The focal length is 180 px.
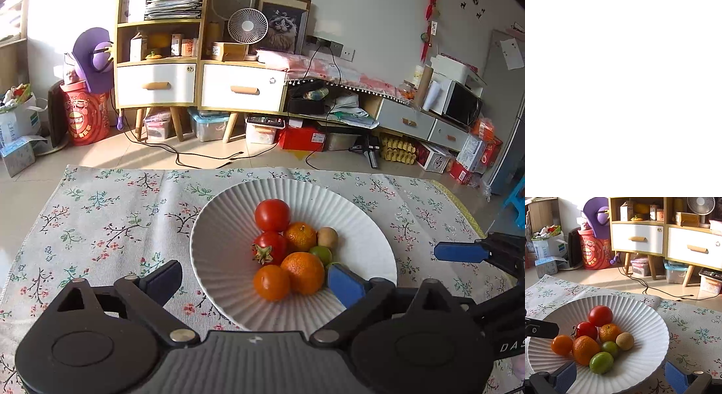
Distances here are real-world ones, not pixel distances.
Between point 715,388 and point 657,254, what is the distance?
1107 millimetres

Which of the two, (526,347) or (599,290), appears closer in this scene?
(526,347)

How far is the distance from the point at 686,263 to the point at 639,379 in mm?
1035

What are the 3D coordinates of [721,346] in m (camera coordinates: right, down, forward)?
(0.168, 0.081, 0.264)

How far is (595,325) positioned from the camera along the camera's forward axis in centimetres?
28.4

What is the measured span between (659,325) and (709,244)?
86.6 cm

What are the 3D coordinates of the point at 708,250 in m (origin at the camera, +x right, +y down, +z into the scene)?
(0.492, -0.276, 0.945)

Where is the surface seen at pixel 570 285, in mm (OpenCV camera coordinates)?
(-148, -30, 489)

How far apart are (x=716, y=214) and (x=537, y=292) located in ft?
3.823

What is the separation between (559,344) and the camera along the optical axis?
0.762 feet

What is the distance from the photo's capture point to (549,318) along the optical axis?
0.956 ft

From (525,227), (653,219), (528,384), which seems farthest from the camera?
(525,227)

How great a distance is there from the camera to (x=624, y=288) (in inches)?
46.00

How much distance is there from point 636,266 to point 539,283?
867 mm

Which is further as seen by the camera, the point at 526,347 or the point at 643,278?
the point at 643,278

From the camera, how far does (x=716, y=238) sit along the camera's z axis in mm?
884

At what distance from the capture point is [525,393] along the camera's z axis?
7.1 centimetres

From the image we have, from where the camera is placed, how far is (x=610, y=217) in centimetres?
115.5

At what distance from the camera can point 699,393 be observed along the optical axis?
0.216 feet

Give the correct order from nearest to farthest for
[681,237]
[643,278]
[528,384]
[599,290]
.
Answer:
[528,384], [599,290], [681,237], [643,278]

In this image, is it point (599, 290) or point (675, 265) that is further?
point (675, 265)

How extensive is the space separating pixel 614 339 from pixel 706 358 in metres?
0.148

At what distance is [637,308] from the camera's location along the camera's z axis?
1.015 feet
